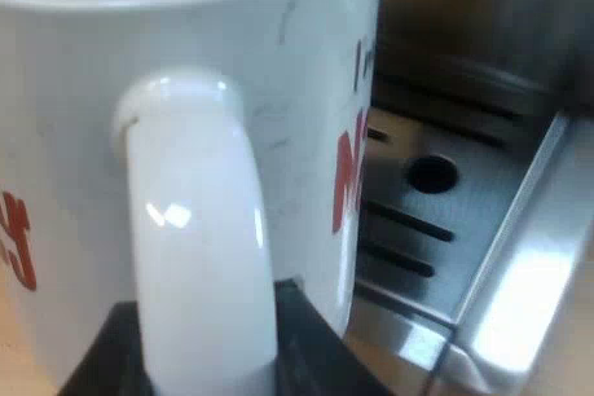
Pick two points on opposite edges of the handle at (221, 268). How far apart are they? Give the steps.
True size ≈ 1.6 cm
Edges: (135, 279), (270, 262)
Size in the image = sqrt((270 - 135)^2 + (279 - 262)^2) = 136 px
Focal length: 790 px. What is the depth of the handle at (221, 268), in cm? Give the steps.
Depth = focal length * true size / size in the image = 790 * 1.6 / 136 = 9.3 cm
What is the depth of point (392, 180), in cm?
27.4
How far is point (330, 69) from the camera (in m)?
0.130
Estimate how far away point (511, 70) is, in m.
0.299
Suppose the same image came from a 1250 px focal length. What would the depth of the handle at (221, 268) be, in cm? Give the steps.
Depth = focal length * true size / size in the image = 1250 * 1.6 / 136 = 14.7 cm
